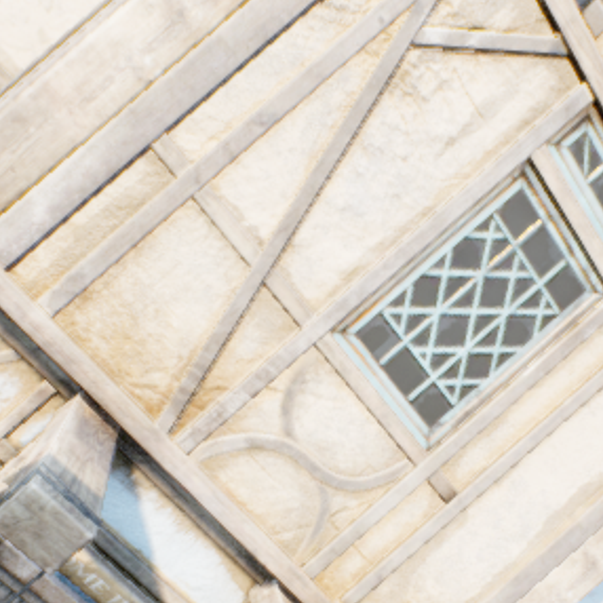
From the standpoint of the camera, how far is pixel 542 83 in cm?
359

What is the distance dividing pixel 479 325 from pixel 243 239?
4.37 feet

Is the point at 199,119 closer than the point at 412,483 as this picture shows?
Yes

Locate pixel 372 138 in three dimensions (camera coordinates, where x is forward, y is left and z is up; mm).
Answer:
(3444, -351, 750)

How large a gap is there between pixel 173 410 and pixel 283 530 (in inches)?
35.1

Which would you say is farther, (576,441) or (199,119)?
(576,441)

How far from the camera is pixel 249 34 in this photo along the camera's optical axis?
3266mm

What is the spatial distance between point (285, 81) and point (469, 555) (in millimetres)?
2712

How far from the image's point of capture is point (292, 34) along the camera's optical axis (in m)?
3.34

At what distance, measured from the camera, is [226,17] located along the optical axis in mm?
3279

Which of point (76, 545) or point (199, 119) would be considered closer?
point (76, 545)

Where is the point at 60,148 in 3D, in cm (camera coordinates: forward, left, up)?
(318, 104, 63)

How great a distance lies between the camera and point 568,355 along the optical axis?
371 centimetres

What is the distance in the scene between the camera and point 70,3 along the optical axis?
4.25 meters

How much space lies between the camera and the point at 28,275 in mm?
3184

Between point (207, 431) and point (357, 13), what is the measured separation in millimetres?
2071

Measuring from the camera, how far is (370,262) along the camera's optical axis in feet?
11.4

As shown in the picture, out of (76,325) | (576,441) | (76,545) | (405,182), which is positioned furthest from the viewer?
(576,441)

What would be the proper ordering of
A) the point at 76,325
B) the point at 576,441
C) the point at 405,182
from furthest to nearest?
the point at 576,441 → the point at 405,182 → the point at 76,325

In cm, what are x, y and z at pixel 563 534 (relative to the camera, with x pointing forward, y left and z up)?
(380, -159, -140)

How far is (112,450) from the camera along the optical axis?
2.96m

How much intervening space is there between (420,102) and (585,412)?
6.34ft

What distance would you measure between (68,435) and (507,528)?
2547mm
